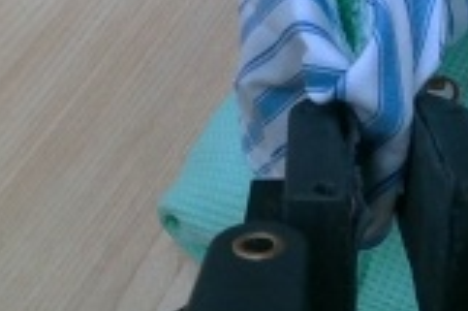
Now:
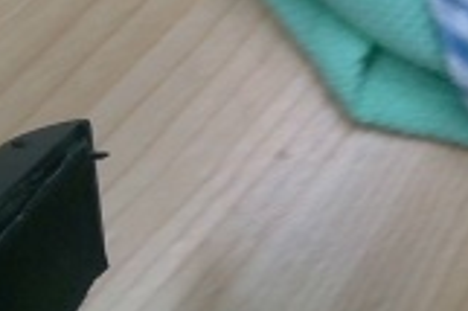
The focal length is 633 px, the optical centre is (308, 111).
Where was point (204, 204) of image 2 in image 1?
out of view
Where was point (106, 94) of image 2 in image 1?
out of view
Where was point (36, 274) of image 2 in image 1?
on the gripper
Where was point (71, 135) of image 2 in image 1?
on the gripper
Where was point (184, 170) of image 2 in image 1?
out of view
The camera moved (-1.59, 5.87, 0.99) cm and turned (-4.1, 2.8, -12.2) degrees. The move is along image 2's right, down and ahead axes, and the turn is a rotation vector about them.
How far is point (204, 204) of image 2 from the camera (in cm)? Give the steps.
In image 1: out of view, so can't triangulate
Depth: about 14.8 cm
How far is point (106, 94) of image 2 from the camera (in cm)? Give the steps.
In image 1: out of view, so can't triangulate
Depth: about 15.8 cm
